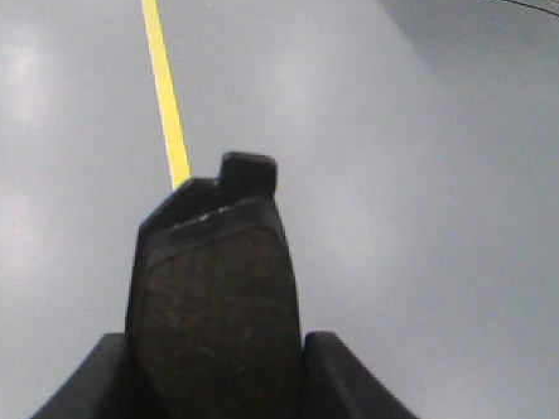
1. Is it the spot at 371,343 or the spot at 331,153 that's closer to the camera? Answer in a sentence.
The nearer to the camera, of the spot at 371,343 and the spot at 331,153, is the spot at 371,343.
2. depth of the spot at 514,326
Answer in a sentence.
Along the camera's viewing axis, the spot at 514,326 is 1.46 metres out.
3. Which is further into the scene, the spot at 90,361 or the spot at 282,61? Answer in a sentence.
Comparing the spot at 90,361 with the spot at 282,61, the object at greater depth is the spot at 282,61.
